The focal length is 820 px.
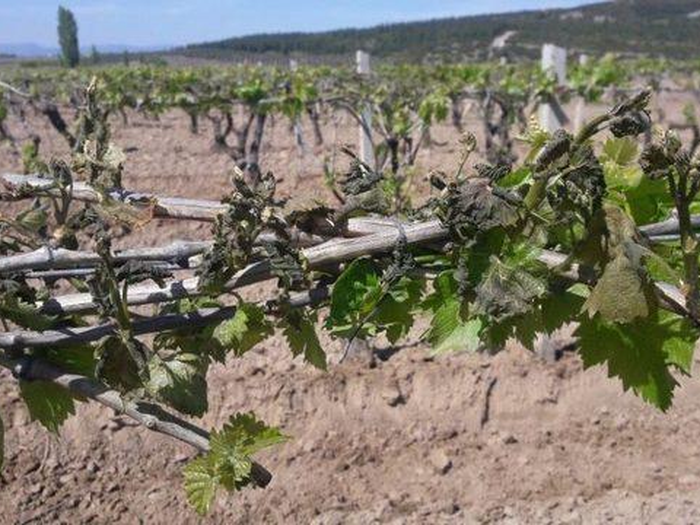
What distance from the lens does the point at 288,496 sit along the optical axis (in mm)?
3926

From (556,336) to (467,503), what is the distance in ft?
5.45

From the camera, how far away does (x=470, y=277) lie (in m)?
1.40

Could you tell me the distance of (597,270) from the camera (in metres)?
1.39

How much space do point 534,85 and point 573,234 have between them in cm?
1074

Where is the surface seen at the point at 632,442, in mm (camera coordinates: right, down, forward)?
(1509, 963, 4305)

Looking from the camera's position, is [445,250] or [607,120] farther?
[445,250]

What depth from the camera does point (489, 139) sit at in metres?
10.8

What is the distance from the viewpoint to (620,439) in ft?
14.2

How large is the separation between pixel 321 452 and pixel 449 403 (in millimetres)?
824

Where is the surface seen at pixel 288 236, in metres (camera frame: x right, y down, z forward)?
(-0.11, -0.05, 1.45)

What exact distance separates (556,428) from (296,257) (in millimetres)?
3405

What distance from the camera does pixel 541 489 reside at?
3.97m

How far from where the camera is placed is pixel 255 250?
151cm

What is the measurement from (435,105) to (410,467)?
7.36 meters

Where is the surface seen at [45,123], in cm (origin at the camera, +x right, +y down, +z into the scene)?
(-744, -341, 2031)

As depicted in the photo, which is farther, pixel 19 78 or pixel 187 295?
pixel 19 78

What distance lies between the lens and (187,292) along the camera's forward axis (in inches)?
58.7

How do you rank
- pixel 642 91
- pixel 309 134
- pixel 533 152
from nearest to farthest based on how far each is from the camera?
pixel 642 91 → pixel 533 152 → pixel 309 134

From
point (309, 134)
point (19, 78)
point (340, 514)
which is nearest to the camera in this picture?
point (340, 514)

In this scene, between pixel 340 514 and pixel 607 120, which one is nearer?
pixel 607 120

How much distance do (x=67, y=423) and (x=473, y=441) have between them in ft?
7.08

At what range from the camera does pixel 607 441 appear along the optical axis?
14.2ft
